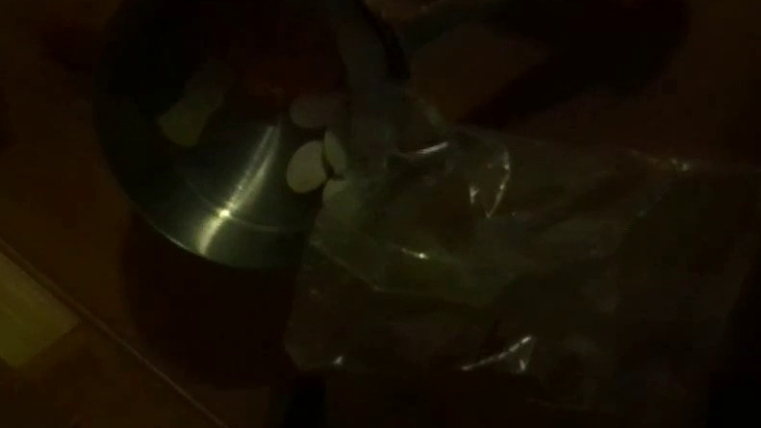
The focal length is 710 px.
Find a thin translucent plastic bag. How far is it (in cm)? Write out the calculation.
Position in the image: (536, 260)
Edge pixels: (518, 374), (553, 145)
Apparent size = √((553 − 518)² + (374 − 145)²) = 232 px
True size ≈ 7.3 cm
Distance = focal length × true size ÷ apparent size = 710 × 7.3 ÷ 232 = 22.3 cm
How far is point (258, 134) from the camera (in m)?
0.227
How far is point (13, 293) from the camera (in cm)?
25.7
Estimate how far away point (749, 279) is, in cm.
22.3
